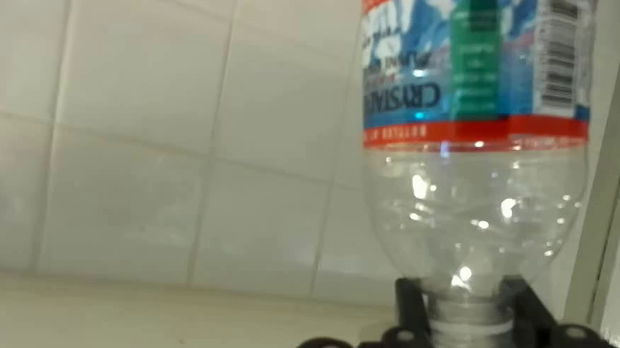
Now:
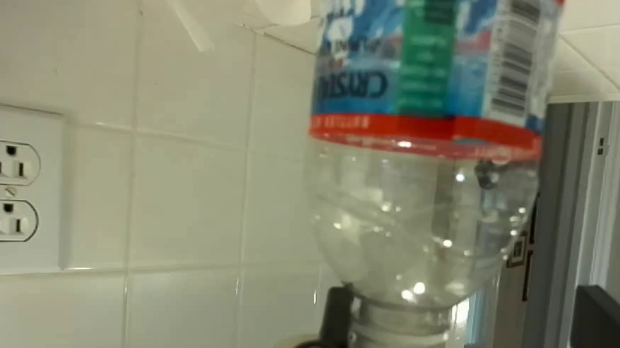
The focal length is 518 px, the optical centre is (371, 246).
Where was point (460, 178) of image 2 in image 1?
moved
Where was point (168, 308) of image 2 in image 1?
[272, 74]
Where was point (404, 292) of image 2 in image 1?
moved
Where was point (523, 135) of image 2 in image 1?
moved
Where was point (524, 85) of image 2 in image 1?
moved
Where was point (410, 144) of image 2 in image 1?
moved
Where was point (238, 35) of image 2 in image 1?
out of view
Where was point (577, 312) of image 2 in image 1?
on the gripper
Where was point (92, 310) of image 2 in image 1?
[195, 45]
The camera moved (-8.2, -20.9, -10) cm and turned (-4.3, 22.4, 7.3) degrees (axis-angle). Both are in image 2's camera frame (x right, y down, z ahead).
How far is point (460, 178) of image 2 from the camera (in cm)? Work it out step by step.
Same point in image 1: it moved, so can't triangulate
Estimated depth ≈ 14.4 cm
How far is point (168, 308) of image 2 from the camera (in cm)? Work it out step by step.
Same point in image 1: (272, 74)
Lens distortion: small
Without the rotation = (272, 74) rotated by (4.3, -22.4, -7.3) degrees = (-6, 24)
Parallax in y = 24 − 308 = -284 px
Pixels from centre = 24 − 246 = -222 px
Depth = (focal length × move down − pixels from centre × move ahead) ÷ parallax = (518 × (-20.9) − (-222) × (-10)) ÷ (-284) = (-10826.2 − 2220) ÷ (-284) = -13046.2 ÷ (-284) = 45.9 cm
